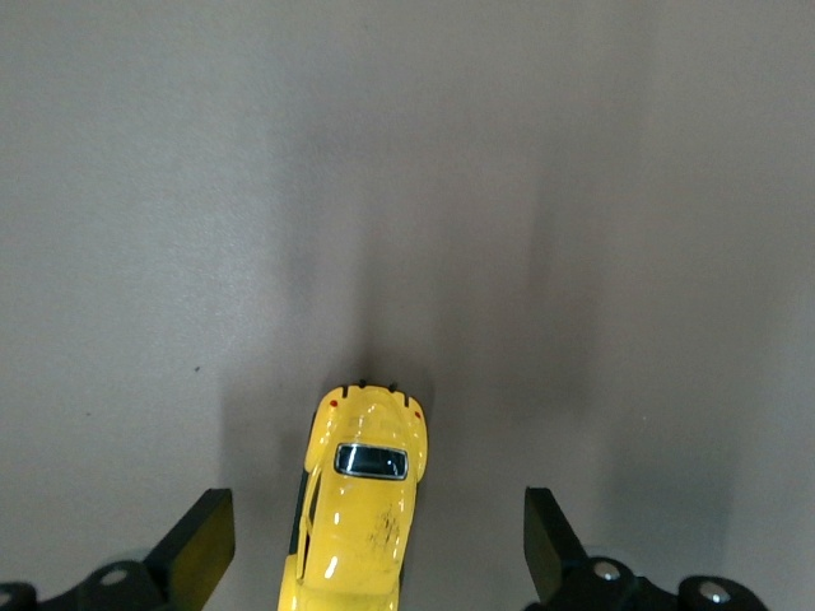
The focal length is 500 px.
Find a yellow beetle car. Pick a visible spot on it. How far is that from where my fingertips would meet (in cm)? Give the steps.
Where the fingertips would meet: pixel (380, 497), depth ~ 16.4 cm
Yellow beetle car: pixel (366, 455), depth ~ 17.0 cm
Forward = object depth - fingertip depth = 17.0 - 16.4 = 0.6 cm
Right of the fingertips ~ -0.5 cm
Down from the fingertips ~ -1.2 cm
Straight-line distance = sqrt(forward**2 + right**2 + down**2) = sqrt(0.6**2 + (-0.5)**2 + (-1.2)**2) = 1.4 cm
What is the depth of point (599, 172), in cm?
20.0
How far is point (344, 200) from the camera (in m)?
0.187
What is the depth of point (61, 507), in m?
0.185
